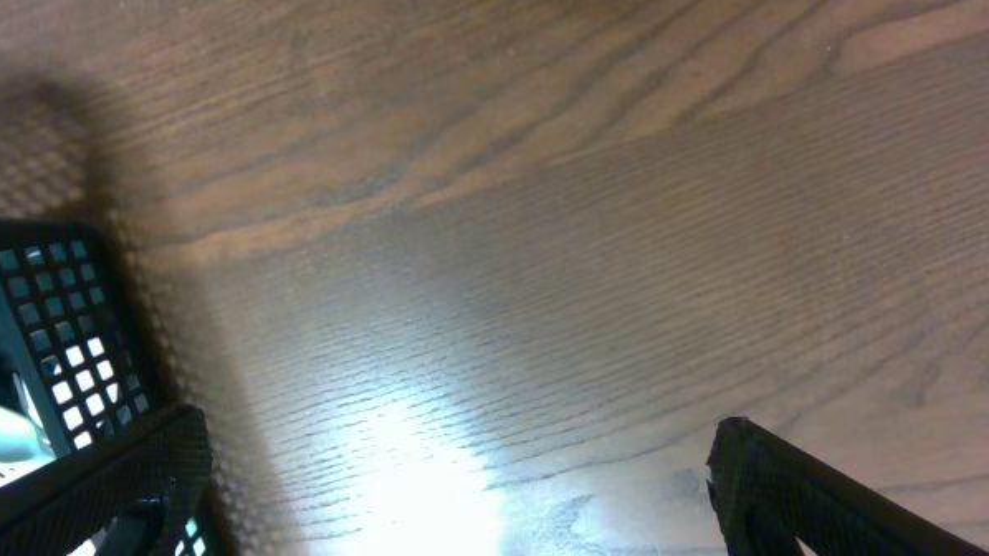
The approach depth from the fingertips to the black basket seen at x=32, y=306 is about 12.4 cm.
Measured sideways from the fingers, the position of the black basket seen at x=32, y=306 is 18.1 cm left.
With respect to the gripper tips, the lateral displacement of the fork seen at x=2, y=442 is 24.1 cm left.
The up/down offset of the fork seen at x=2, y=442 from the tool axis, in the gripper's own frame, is 13.6 cm down.
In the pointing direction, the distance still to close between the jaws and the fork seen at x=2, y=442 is 14.2 cm.
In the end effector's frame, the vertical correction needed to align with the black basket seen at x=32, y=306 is 4.3 cm down.
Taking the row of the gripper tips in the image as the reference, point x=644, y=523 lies below it.
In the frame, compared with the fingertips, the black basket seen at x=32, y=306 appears higher.
